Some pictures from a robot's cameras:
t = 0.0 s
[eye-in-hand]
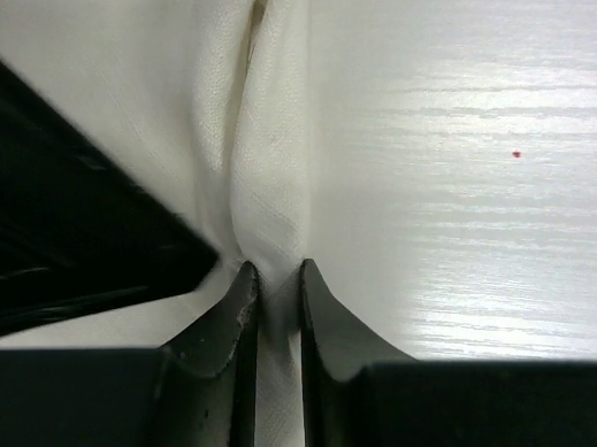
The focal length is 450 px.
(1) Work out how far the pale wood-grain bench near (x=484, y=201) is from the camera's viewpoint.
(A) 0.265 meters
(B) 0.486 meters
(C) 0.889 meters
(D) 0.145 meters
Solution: D
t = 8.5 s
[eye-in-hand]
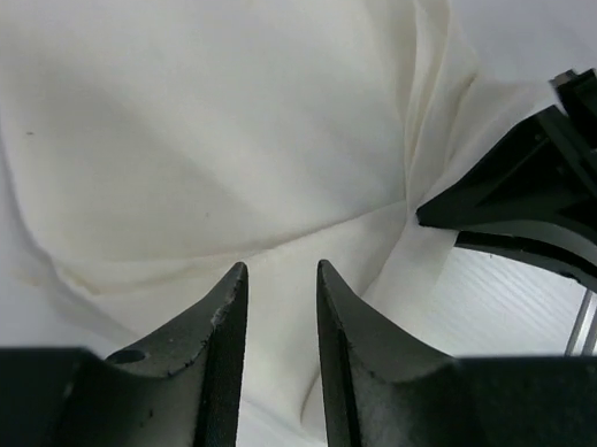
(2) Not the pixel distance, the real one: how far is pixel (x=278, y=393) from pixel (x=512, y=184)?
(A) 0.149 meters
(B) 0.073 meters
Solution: A
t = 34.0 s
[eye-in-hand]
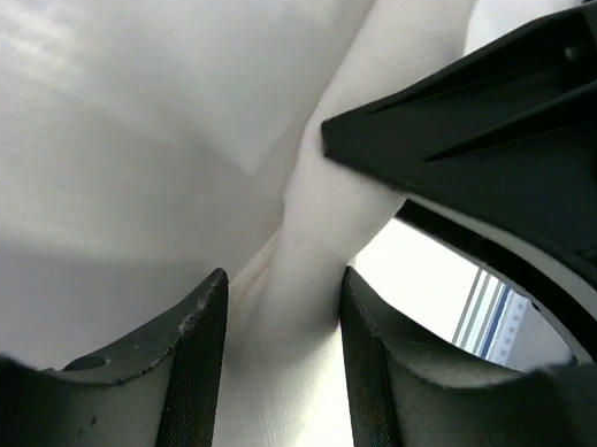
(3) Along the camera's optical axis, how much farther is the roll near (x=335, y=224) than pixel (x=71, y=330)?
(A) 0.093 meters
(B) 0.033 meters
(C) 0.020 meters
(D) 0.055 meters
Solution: B
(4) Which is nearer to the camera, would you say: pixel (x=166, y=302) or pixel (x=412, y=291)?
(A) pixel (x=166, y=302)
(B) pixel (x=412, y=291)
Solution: A
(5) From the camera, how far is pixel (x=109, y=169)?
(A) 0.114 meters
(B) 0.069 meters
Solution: A
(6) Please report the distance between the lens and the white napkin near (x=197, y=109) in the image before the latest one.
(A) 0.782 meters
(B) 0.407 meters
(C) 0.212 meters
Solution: C
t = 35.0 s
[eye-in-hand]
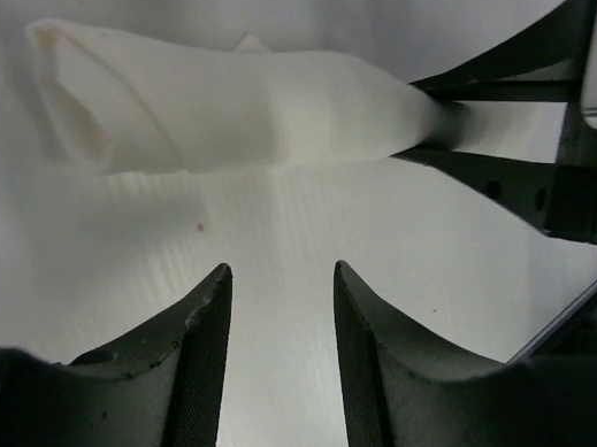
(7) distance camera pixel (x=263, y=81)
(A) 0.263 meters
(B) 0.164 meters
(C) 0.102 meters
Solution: B
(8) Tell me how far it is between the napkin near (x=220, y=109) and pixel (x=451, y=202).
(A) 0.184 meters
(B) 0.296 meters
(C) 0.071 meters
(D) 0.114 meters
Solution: A
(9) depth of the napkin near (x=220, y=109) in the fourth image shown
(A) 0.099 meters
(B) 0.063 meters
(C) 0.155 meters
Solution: C
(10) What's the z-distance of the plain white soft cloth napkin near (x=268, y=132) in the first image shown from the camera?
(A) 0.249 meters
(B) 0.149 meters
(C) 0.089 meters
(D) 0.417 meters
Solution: B
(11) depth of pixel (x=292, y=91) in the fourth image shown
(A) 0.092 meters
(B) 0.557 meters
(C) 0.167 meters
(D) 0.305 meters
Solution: C
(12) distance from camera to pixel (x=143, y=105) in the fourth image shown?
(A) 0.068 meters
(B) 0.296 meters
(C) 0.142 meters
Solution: C
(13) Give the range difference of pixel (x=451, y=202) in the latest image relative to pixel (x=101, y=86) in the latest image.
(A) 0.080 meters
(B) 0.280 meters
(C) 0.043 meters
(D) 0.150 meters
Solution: D
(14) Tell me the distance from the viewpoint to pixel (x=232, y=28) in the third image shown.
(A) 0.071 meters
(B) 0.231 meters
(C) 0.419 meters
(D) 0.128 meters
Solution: D
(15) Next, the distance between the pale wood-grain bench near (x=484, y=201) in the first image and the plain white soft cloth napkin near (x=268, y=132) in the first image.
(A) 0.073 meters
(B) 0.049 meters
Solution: A
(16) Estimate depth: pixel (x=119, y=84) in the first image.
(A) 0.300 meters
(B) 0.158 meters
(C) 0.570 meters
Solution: B
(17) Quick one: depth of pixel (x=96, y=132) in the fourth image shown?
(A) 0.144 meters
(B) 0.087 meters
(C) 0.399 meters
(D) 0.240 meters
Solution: A
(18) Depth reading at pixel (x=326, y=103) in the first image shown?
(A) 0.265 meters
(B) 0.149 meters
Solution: B
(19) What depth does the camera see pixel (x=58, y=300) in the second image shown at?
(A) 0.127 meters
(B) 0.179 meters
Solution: B
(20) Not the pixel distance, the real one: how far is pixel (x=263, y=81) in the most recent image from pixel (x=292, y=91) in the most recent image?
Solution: 0.011 meters
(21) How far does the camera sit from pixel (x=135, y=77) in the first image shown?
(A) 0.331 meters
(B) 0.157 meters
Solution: B
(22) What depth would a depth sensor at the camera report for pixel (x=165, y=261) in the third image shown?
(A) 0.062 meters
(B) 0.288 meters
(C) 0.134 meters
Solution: C
